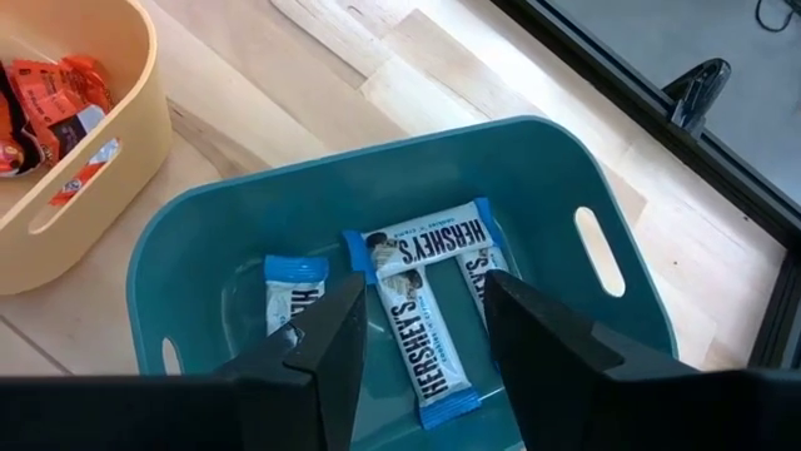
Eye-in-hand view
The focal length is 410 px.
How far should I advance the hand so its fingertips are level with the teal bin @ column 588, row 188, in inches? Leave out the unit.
3.9
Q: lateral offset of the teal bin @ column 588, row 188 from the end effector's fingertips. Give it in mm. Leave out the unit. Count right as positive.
+84
